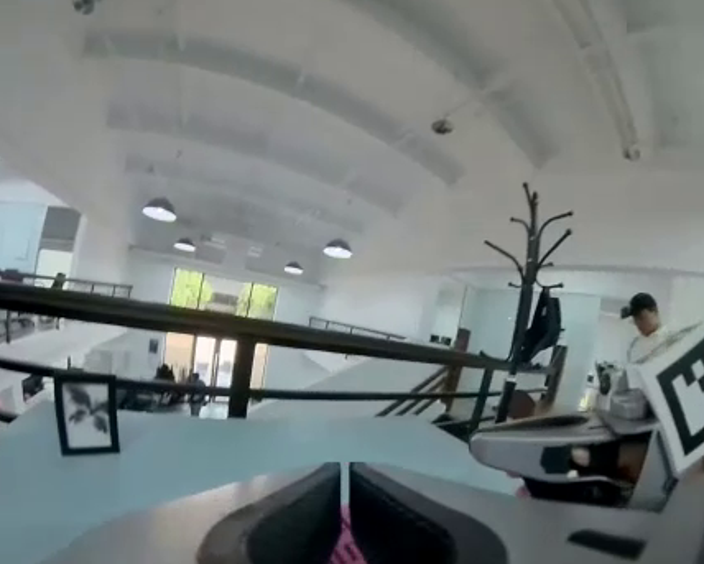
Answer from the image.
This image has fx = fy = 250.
Operator: Estimate the camera's range to pixel (453, 403). Reply in plain English.
Robot: Pixel (453, 403) has a depth from the camera of 10.6 ft.
Operator: Estimate the camera's range to pixel (311, 147). Reply in plain English.
Robot: Pixel (311, 147) has a depth from the camera of 12.8 ft.
Operator: Estimate the camera's range to pixel (326, 153). Reply in plain English.
Robot: Pixel (326, 153) has a depth from the camera of 13.2 ft.
Operator: Estimate the camera's range to pixel (222, 124). Reply in plain English.
Robot: Pixel (222, 124) has a depth from the camera of 11.2 ft.
Operator: Estimate the camera's range to pixel (502, 474). Reply in plain English.
Robot: Pixel (502, 474) has a depth from the camera of 1.6 ft.
